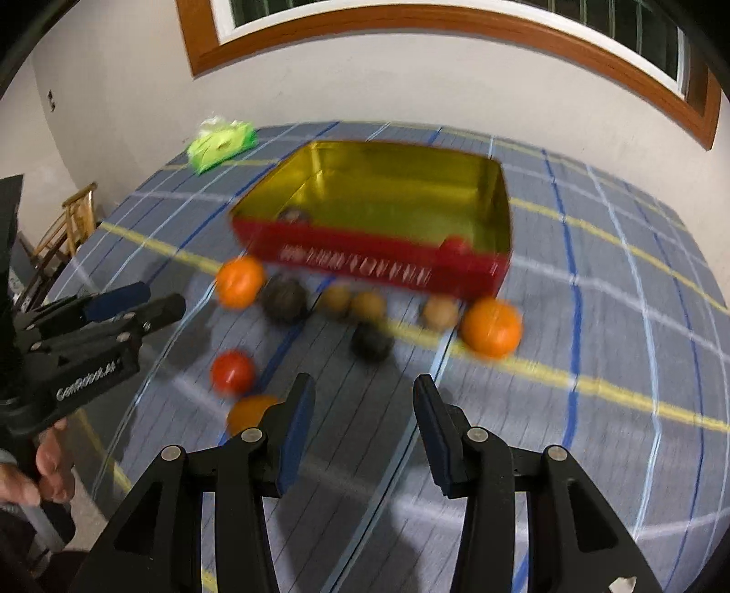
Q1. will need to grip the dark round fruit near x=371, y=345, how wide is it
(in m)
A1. Roughly 0.026 m

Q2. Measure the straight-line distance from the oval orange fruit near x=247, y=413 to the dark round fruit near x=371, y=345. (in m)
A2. Roughly 0.084 m

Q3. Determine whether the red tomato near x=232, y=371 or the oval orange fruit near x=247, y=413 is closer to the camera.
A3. The oval orange fruit

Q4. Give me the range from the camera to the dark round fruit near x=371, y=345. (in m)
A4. Roughly 0.171 m

